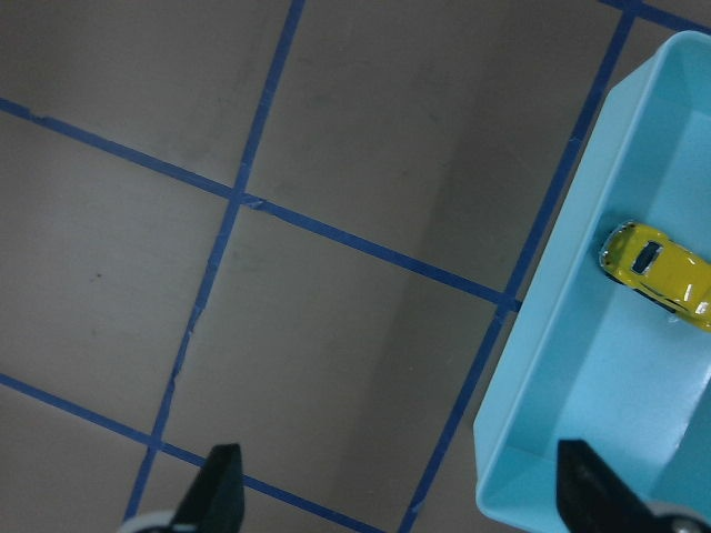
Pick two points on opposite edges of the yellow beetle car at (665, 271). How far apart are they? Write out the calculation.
Physical size ~ 4.4 cm
Edge pixels: (650, 299), (680, 246)
Apparent size = sqrt((680 - 650)**2 + (299 - 246)**2) = 61 px
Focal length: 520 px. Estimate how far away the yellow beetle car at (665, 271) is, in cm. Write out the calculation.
Distance = focal length * physical size / apparent size = 520 * 4.4 / 61 = 37.5 cm
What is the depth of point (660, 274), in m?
0.370
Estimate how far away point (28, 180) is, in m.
0.446
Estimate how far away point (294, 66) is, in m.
0.408
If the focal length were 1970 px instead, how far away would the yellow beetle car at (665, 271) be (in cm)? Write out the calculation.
Distance = focal length * physical size / apparent size = 1970 * 4.4 / 61 = 142.1 cm
